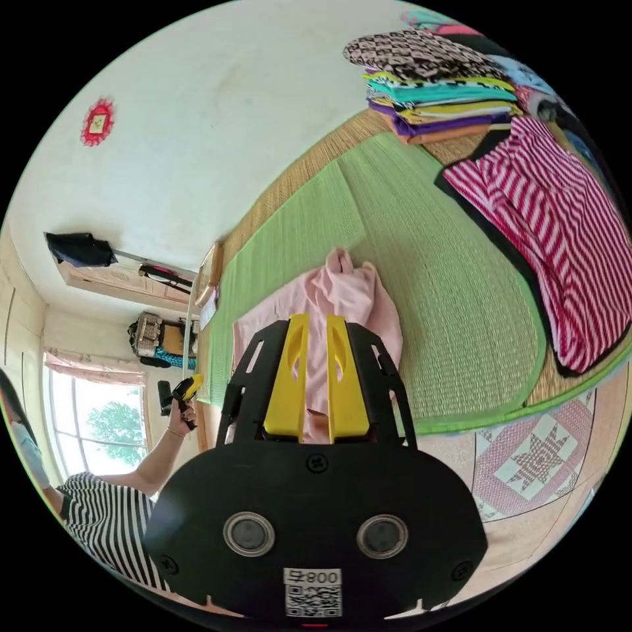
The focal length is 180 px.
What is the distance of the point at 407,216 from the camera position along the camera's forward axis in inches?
10.27

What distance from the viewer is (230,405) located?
0.214 ft

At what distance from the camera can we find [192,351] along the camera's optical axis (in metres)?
2.07

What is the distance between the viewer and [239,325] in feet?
2.01

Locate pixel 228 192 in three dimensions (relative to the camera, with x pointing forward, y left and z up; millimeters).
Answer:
(693, 420, 609)

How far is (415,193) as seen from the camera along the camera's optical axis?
0.25 m

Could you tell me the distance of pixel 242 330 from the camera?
0.59m

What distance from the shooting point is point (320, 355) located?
0.33m

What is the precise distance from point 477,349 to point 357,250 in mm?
254

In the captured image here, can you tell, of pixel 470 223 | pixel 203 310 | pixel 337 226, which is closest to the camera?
pixel 470 223

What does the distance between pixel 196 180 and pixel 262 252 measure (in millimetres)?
535

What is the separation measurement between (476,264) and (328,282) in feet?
0.84

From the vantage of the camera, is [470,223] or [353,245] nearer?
[470,223]

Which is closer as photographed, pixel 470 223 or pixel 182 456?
pixel 470 223

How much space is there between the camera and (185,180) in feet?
1.84

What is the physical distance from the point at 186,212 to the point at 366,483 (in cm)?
116.3

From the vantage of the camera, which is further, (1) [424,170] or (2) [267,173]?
(2) [267,173]

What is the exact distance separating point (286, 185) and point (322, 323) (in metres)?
0.59

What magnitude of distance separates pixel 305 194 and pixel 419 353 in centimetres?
53.8

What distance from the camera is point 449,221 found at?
0.690 feet

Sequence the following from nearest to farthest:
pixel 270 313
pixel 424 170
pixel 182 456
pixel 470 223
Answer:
1. pixel 470 223
2. pixel 424 170
3. pixel 270 313
4. pixel 182 456

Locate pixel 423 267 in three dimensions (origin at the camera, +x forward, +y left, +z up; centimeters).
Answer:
(23.5, -15.5, 7.7)

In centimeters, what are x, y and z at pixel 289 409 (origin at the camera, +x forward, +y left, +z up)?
(6.5, 1.0, -3.4)
